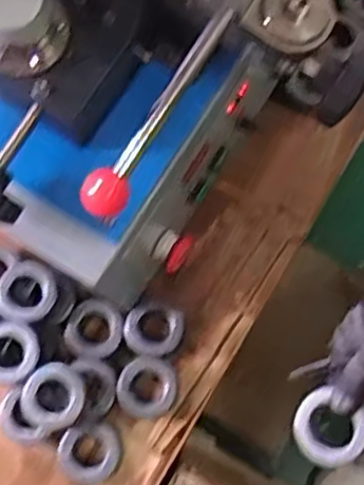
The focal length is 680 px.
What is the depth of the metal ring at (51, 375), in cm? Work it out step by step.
Opposite edges: (52, 362), (52, 431)
Actual size ≈ 6.7 cm
Size in the image = 431 − 362 = 69 px
Distance from the camera = focal length × actual size / size in the image = 680 × 6.7 / 69 = 66.0 cm
